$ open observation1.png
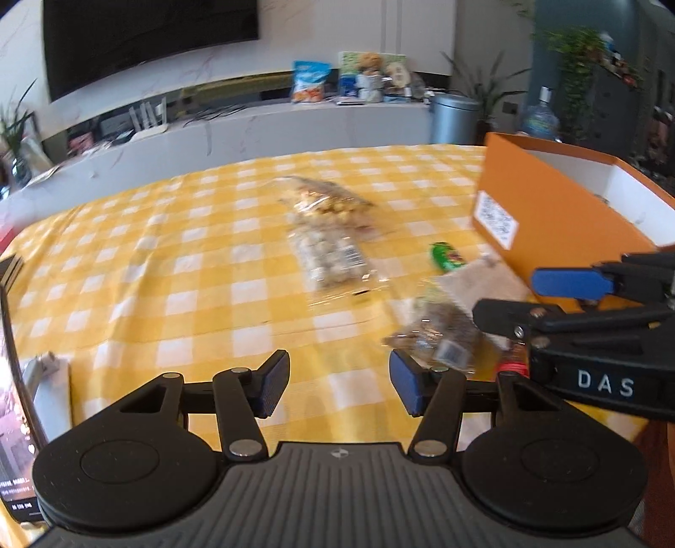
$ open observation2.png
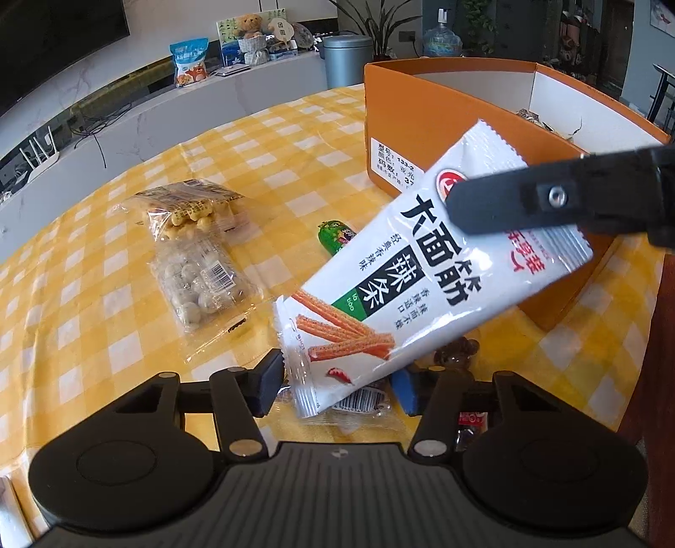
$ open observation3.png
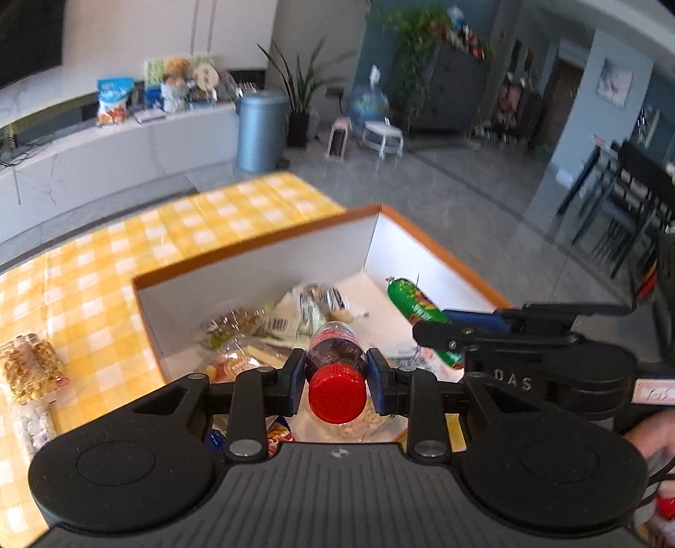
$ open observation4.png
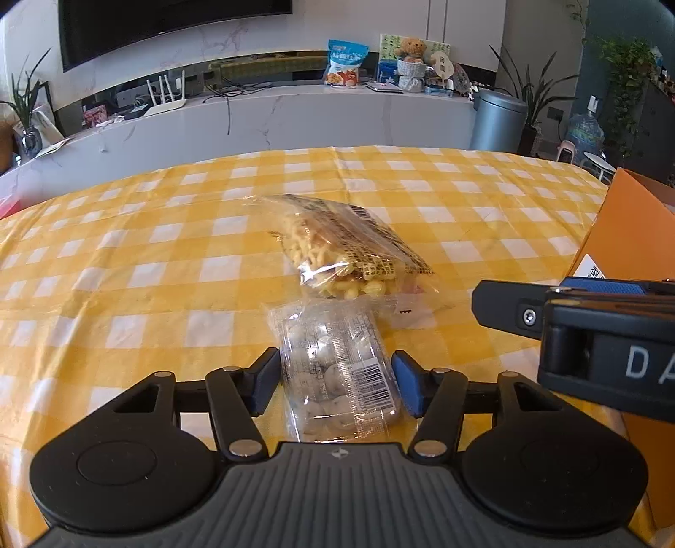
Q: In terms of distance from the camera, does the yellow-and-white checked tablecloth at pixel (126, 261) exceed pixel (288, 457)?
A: yes
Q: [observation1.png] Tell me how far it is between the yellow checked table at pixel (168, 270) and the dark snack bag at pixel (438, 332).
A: roughly 253 millimetres
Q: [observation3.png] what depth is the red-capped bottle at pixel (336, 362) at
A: roughly 128 millimetres
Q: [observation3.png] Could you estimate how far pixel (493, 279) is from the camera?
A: roughly 1227 millimetres
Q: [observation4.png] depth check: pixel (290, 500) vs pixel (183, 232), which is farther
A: pixel (183, 232)
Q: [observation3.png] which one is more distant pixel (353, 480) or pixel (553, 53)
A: pixel (553, 53)
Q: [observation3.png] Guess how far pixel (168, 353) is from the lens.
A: roughly 280 millimetres
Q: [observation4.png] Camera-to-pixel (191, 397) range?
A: roughly 86 millimetres
